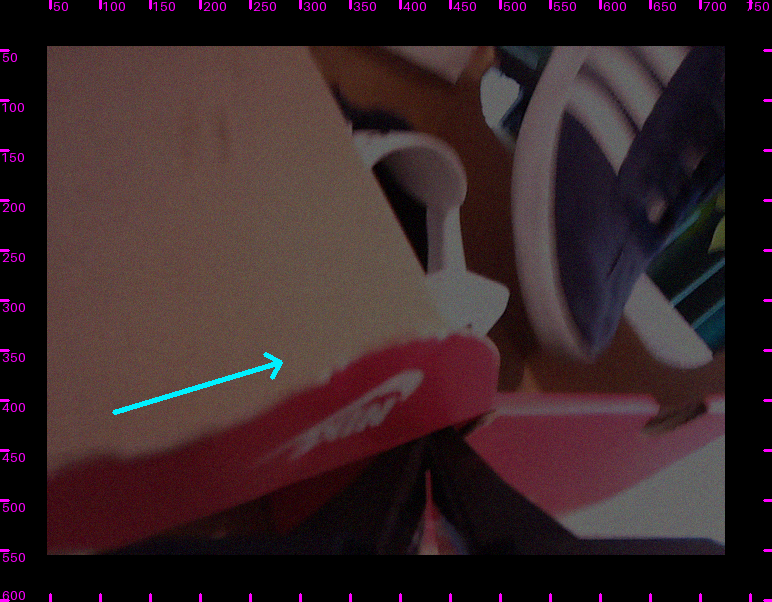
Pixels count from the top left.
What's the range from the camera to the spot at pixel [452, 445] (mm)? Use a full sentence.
The scene depth at the spot at pixel [452, 445] is 110 mm.
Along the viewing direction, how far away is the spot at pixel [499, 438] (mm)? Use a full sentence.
The camera is separated from the spot at pixel [499, 438] by 134 mm.
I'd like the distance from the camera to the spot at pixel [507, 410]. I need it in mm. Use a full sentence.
The spot at pixel [507, 410] has a depth from the camera of 124 mm.
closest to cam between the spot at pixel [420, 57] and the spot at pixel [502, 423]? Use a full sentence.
Weighing the spot at pixel [420, 57] against the spot at pixel [502, 423] for camera distance, the nearer is the spot at pixel [502, 423].
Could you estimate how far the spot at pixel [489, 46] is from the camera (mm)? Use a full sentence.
Relative to the camera, the spot at pixel [489, 46] sits at a depth of 427 mm.
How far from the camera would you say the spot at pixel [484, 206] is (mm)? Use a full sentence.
The camera is separated from the spot at pixel [484, 206] by 387 mm.
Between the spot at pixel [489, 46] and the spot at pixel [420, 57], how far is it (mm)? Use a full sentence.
The Euclidean distance from the spot at pixel [420, 57] to the spot at pixel [489, 46] measures 58 mm.
